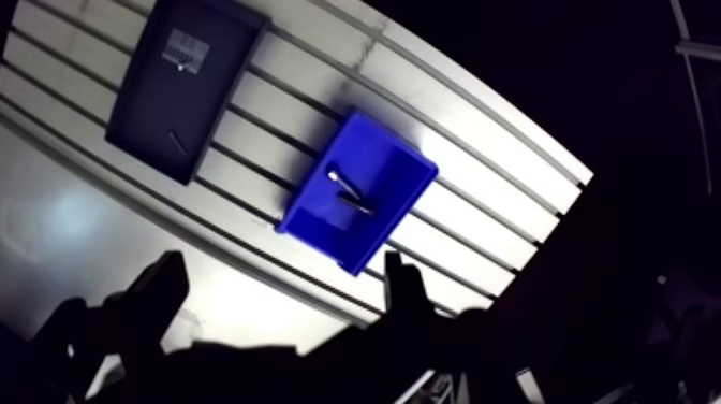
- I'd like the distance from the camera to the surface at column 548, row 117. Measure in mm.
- 1355 mm
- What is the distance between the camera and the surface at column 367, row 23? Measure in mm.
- 405 mm
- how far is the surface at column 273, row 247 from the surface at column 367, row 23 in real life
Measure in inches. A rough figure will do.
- 12 in
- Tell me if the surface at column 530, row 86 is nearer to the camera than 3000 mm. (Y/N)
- Y
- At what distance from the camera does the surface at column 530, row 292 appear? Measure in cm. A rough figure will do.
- 153 cm
